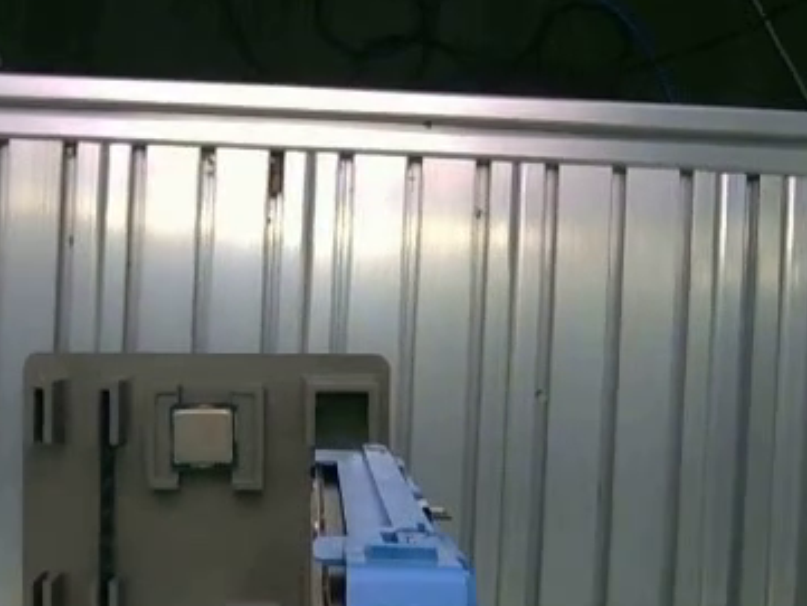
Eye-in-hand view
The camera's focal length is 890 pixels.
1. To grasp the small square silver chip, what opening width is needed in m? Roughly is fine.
0.03 meters
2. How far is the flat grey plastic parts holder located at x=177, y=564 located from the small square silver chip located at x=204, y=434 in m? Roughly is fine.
0.08 meters
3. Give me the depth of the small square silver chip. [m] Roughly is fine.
0.49 meters
